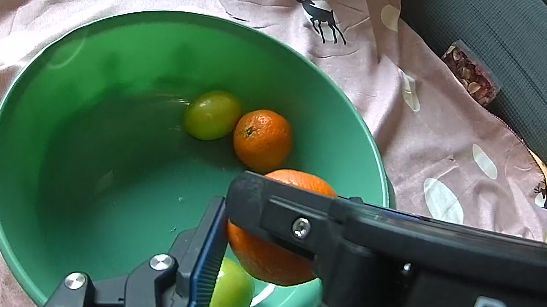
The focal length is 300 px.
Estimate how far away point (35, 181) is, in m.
0.12
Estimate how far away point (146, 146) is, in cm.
19.1
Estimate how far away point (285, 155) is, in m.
0.21
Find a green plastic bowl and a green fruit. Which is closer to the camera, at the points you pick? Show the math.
Green plastic bowl: at (95, 175), depth ≈ 15.9 cm
Green fruit: at (213, 115), depth ≈ 20.4 cm
Depths: 15.9 < 20.4
Closer to the camera: green plastic bowl
